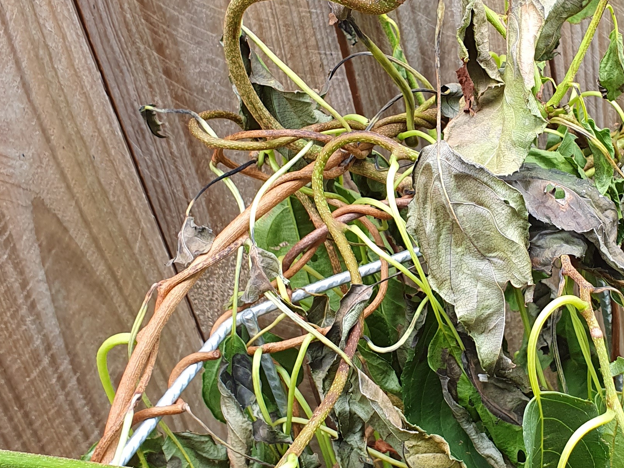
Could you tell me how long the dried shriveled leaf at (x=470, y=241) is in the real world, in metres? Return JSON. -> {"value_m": 0.100}
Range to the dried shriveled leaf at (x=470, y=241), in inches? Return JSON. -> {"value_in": 21.6}
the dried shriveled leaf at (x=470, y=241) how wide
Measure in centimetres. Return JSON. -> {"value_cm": 4.9}
